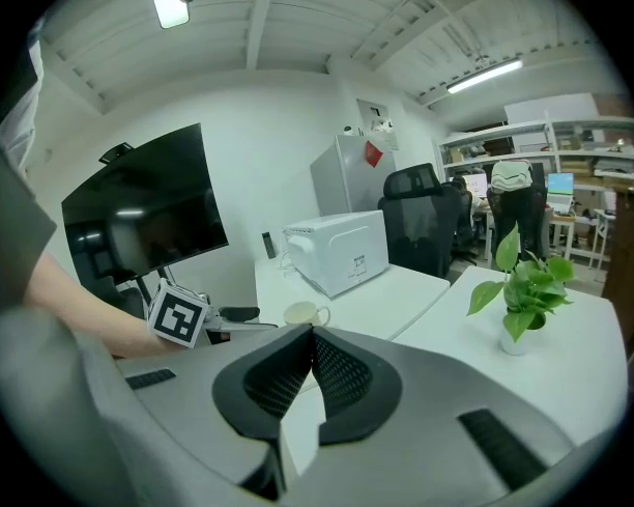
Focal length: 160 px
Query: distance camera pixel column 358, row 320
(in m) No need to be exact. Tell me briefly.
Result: 0.40 meters or so.
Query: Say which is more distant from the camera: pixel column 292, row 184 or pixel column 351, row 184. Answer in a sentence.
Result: Pixel column 292, row 184, it's more distant.
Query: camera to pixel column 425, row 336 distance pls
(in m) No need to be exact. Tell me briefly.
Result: Estimated at 0.29 meters.
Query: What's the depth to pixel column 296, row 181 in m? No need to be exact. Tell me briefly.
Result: 1.33 meters or so.
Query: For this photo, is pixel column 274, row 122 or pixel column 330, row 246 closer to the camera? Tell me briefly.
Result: Going with pixel column 330, row 246.
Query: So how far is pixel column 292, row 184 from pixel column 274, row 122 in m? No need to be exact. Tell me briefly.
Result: Somewhere around 0.62 meters.
